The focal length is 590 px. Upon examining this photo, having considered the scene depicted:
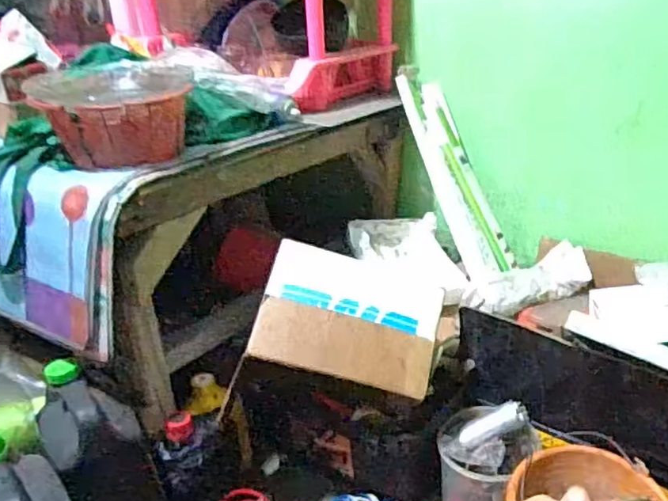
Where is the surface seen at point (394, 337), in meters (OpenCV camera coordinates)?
(0.093, 0.129, 0.867)

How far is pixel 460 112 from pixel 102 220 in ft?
2.494

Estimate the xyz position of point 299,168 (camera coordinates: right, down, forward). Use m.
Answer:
(-0.058, -0.156, 1.193)

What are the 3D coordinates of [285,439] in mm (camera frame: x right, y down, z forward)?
(-79, 331, 1044)

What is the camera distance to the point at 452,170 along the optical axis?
3.875 feet

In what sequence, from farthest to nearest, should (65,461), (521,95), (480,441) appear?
(521,95) > (480,441) > (65,461)

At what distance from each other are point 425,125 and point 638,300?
0.529 m

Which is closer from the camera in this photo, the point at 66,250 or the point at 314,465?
the point at 66,250

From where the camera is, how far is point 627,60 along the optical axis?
101.9 cm

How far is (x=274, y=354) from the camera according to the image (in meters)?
0.868

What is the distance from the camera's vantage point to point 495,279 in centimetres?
113.6

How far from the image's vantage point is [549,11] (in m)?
1.072

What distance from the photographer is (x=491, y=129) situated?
4.029ft

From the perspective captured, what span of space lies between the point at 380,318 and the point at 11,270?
20.01 inches

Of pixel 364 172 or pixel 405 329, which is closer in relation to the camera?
pixel 405 329

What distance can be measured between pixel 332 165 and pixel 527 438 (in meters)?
0.659

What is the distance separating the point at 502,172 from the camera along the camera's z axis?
1.239 metres

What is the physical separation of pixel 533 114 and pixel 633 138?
0.204m

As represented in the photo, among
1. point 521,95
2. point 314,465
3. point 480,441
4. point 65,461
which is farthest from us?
point 521,95

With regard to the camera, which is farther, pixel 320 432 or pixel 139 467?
pixel 320 432

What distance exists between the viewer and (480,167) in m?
1.268

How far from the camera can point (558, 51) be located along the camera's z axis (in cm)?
109.1

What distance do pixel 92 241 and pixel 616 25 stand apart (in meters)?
0.914
